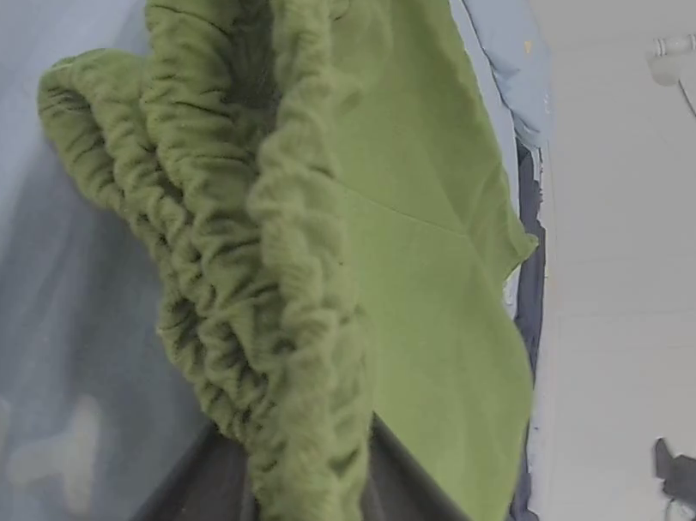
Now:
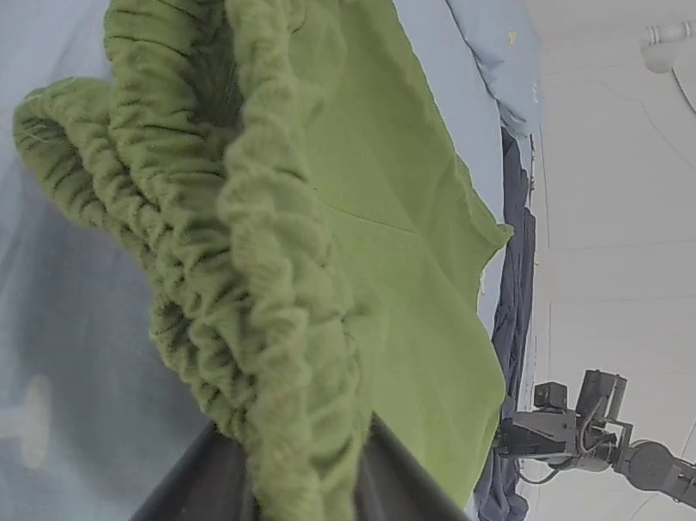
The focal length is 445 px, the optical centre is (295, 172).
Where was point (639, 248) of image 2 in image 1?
[648, 260]
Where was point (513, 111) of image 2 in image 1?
[527, 122]
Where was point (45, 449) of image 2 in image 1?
[95, 489]
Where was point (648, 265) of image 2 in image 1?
[657, 277]
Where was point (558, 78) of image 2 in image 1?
[564, 90]
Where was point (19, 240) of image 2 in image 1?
[67, 234]
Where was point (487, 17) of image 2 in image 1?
[504, 26]
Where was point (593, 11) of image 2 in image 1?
[598, 24]
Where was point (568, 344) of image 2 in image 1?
[578, 357]
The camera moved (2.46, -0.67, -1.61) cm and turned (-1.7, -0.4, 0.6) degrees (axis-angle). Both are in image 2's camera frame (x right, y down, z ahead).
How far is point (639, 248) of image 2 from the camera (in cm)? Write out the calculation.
Match in image 1: (648, 260)
Lens distortion: too large to triangulate
Depth ≈ 87.0 cm
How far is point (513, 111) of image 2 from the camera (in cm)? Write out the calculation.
Match in image 1: (527, 122)
Lens distortion: too large to triangulate
Depth ≈ 76.3 cm
